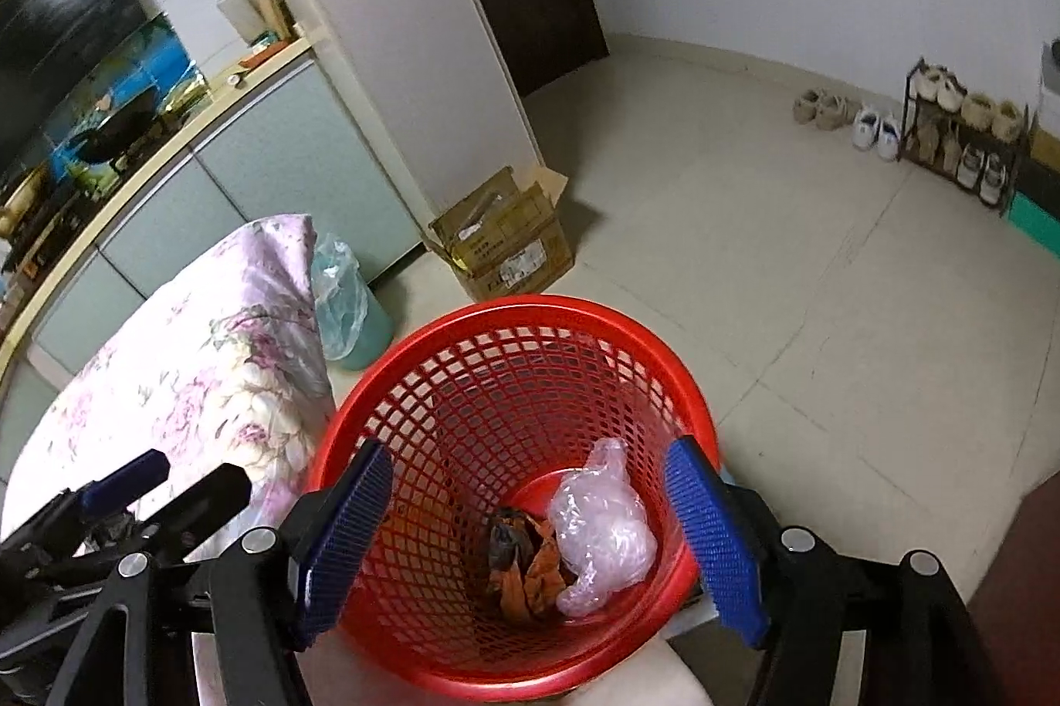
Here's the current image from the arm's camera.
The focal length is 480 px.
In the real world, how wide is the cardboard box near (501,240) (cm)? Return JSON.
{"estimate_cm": 29}
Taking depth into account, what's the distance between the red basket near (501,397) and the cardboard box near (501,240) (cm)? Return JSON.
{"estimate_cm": 78}
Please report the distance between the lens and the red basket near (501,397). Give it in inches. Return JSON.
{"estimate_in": 12}
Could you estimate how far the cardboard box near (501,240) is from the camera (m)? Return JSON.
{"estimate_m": 1.05}
